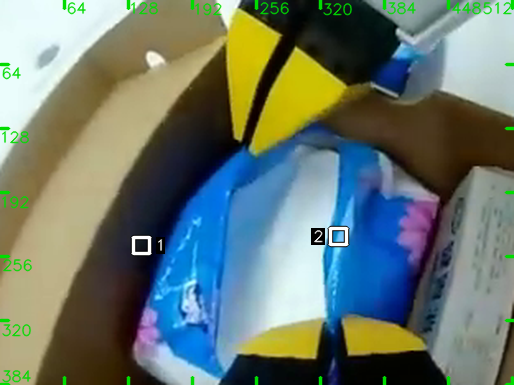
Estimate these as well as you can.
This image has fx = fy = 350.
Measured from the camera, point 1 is 139 millimetres away.
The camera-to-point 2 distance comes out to 130 millimetres.
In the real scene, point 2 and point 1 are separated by 80 millimetres, point to point.
